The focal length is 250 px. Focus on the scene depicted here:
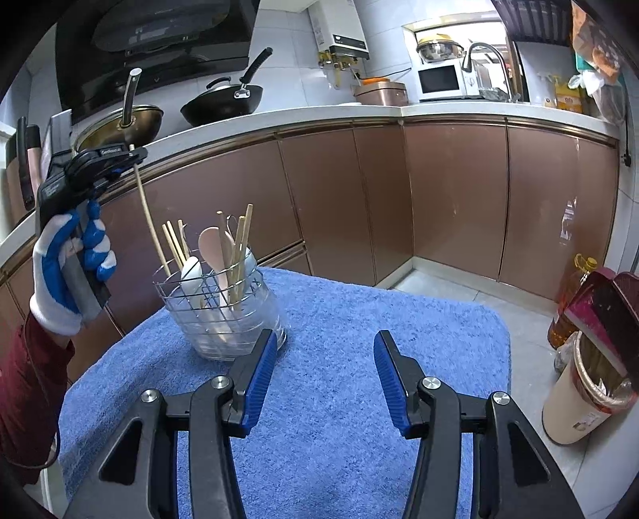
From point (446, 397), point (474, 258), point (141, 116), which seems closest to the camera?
point (446, 397)

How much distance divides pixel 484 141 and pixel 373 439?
3.051 feet

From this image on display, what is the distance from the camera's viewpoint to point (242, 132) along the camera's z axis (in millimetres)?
500

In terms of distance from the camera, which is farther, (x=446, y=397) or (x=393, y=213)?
(x=393, y=213)

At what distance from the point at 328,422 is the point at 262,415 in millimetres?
71

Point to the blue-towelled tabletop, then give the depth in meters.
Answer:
(359, 311), 0.340 meters

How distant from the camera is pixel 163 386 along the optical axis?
26.2 centimetres

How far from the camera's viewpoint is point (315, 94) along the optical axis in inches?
45.91

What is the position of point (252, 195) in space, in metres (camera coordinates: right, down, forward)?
(-0.182, -0.191, 0.579)

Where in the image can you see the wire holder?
(217, 307)

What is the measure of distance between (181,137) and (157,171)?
0.091 metres

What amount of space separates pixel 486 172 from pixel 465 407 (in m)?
0.930

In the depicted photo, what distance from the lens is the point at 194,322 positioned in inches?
10.20

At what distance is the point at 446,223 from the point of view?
0.950 m

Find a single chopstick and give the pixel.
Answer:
[149,222]

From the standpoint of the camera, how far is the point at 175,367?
29.4cm

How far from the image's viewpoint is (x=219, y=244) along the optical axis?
0.850 feet

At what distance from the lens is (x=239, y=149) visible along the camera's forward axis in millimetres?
515

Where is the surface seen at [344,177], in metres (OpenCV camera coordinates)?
(0.064, -0.306, 0.754)
